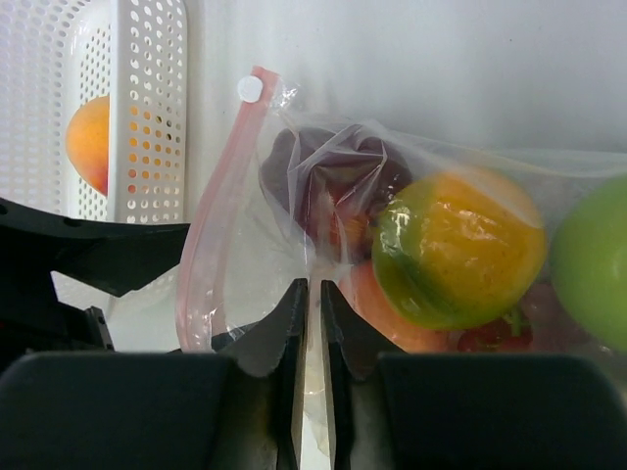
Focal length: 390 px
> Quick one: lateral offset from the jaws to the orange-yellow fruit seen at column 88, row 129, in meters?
Probably 0.169 m left.
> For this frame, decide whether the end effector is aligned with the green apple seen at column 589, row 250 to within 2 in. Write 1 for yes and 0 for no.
0
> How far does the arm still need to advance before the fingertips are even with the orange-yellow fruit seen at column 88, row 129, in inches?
It's 6.5 in.
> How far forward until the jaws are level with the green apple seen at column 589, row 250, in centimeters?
Approximately 1.1 cm.
